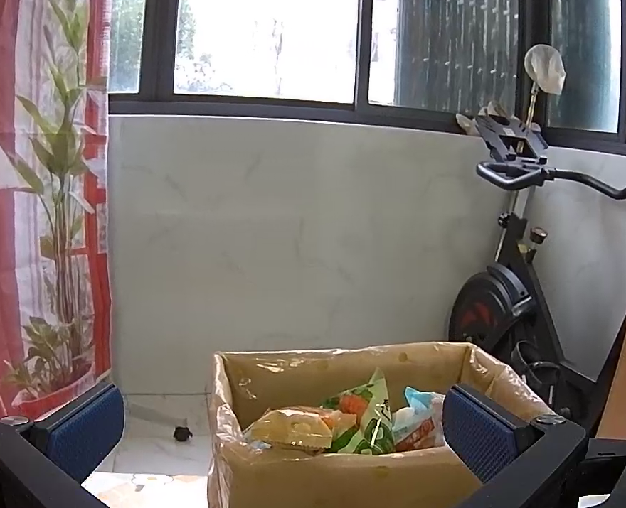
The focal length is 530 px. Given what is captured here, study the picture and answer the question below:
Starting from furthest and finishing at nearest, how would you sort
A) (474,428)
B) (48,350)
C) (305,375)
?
(48,350), (305,375), (474,428)

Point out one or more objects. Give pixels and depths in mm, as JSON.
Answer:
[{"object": "box", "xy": [333, 484], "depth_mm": 359}]

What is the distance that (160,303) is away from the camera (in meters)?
1.73

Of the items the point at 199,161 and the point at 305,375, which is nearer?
the point at 305,375

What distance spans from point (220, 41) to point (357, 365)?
1520 mm

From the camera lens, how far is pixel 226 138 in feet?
5.51

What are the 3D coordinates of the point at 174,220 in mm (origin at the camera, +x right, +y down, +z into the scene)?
(-449, -110, 1690)

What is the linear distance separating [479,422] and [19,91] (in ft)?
4.02

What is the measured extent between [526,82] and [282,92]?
0.99 metres

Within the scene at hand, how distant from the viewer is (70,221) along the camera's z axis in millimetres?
1293

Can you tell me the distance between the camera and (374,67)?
1902 millimetres

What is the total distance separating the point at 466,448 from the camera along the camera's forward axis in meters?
0.12

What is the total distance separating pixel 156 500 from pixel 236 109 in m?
1.44

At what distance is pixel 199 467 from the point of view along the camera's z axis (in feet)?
4.61

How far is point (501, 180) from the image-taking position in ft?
4.21

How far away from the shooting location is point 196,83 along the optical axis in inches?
69.32

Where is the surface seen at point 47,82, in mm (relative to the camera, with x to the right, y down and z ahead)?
(-636, -421, 1125)

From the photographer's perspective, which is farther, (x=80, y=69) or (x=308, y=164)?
(x=308, y=164)
